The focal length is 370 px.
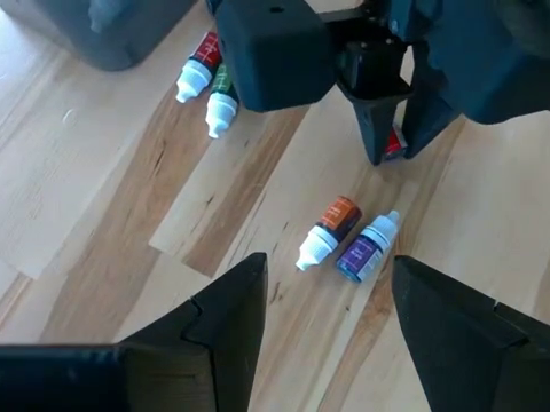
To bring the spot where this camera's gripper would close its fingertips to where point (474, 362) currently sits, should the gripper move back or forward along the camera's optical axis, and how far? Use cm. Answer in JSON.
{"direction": "back", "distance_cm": 4.4}

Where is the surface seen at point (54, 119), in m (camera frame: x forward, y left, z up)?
(0.247, 0.140, 0.055)

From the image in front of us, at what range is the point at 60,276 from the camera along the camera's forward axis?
8.75 inches

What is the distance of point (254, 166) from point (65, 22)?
12.7 cm

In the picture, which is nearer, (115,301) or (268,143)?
(115,301)

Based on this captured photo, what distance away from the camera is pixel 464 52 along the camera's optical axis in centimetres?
12.6

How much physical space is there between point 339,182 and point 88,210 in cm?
15.4

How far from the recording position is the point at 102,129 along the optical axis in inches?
9.64

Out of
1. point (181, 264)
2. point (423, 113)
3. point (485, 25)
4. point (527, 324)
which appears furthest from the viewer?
point (181, 264)

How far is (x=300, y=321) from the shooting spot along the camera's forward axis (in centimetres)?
21.5

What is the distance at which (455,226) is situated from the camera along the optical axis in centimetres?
22.7

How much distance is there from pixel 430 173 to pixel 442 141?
25 millimetres

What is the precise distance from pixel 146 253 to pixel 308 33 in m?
0.15

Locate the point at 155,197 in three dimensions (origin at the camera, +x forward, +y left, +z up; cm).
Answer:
(23.4, 7.3, 0.5)

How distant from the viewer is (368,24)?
16.0 cm

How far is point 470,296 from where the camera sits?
75mm

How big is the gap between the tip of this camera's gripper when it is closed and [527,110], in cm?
9.1

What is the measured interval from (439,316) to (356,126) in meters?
0.18

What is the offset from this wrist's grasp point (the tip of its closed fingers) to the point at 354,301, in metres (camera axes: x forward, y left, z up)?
(0.108, -0.029, -0.037)

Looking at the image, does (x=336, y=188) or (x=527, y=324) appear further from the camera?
(x=336, y=188)

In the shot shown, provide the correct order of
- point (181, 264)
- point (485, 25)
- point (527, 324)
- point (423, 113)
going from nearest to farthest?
point (527, 324)
point (485, 25)
point (423, 113)
point (181, 264)

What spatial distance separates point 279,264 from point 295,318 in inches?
1.28

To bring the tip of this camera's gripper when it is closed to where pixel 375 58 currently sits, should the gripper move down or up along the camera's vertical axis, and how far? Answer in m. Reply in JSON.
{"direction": "up", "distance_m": 0.082}

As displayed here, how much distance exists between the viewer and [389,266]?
22.2 centimetres

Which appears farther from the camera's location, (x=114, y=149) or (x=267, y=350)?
(x=114, y=149)

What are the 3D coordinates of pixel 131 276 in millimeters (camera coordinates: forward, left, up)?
(222, 83, -41)

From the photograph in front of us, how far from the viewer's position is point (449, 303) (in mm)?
72
